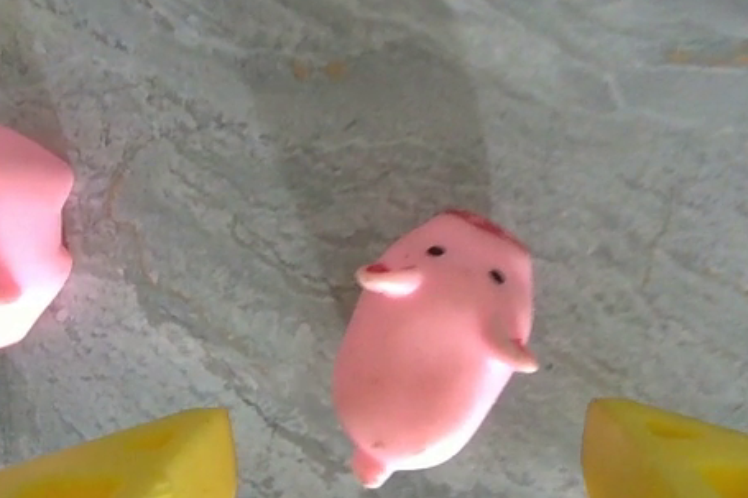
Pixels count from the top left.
the pink toy near 434,344 left-right offset (m; positive means right)	0.005
EE-frame vertical error the pink toy near 434,344 (m; count down as positive)	-0.001
